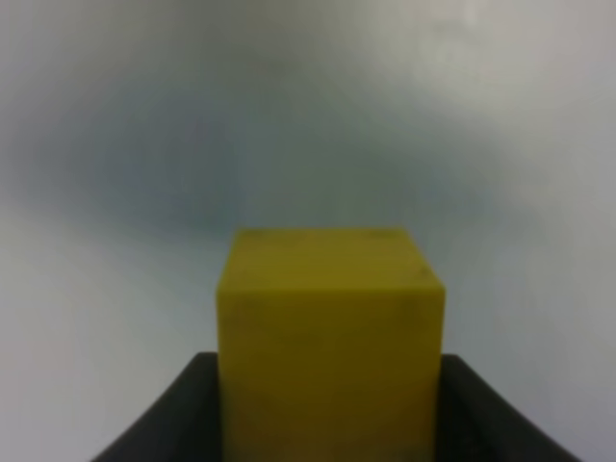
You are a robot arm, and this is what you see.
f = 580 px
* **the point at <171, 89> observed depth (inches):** 7.1
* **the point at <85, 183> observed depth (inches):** 7.7
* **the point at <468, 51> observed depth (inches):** 6.6
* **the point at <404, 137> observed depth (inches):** 7.1
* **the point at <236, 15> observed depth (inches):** 6.7
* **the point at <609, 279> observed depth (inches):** 7.5
